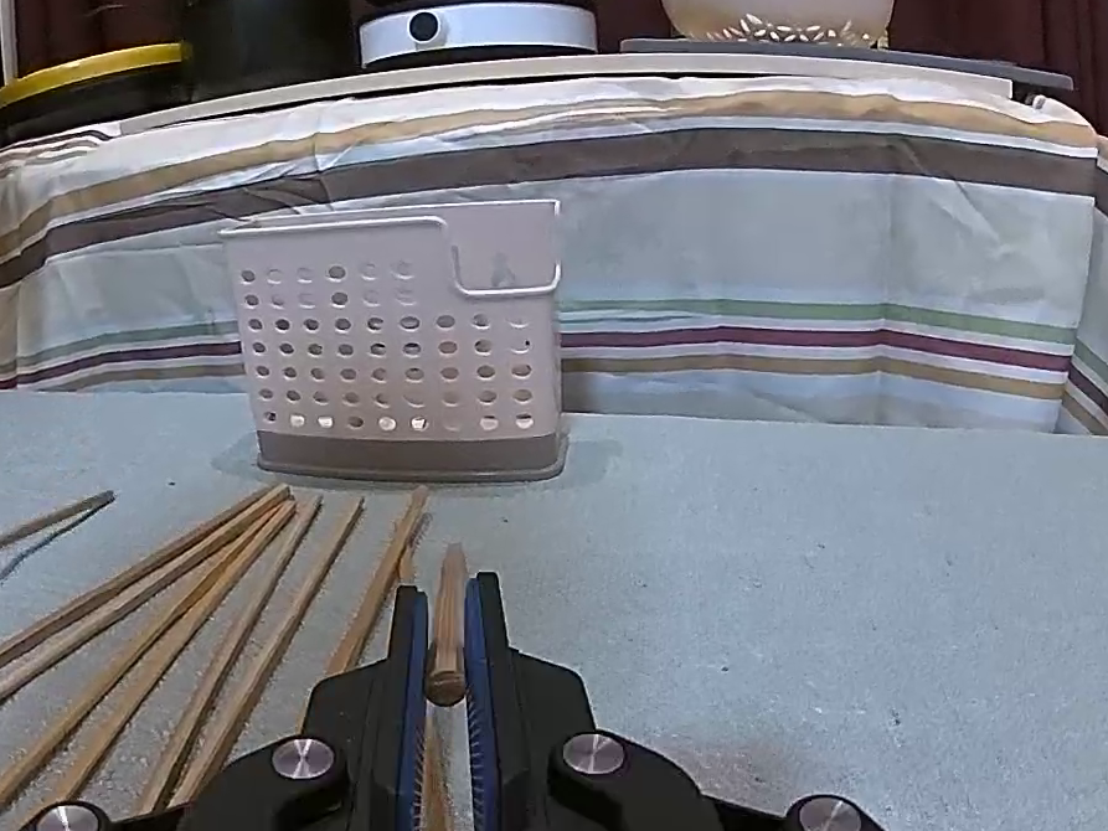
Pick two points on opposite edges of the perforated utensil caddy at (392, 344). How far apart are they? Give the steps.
Actual size ≈ 17.9 cm
Opposite edges: (242, 350), (559, 338)
Size in the image = √((559 − 242)² + (350 − 338)²) = 317 px
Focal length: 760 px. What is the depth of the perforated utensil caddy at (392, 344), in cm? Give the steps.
Distance from the camera = focal length × actual size ÷ size in the image = 760 × 17.9 ÷ 317 = 42.9 cm
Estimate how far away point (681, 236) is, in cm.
51.4
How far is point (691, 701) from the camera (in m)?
0.24
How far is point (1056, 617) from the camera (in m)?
0.23
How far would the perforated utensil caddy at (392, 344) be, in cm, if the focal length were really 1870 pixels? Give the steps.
Distance from the camera = focal length × actual size ÷ size in the image = 1870 × 17.9 ÷ 317 = 105.6 cm
